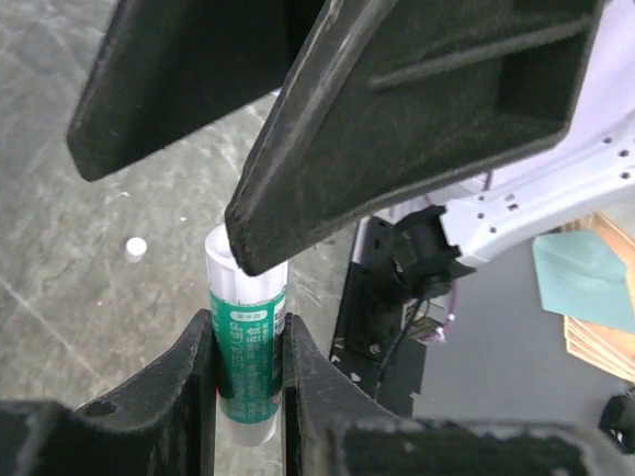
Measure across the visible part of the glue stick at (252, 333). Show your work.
Physical size ≈ 1.6 cm
Edges: (216, 337), (281, 331)
Apparent size = √((281 - 216)² + (337 - 331)²) = 65 px
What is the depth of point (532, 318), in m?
0.710
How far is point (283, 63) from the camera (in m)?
0.148
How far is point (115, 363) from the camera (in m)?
0.447
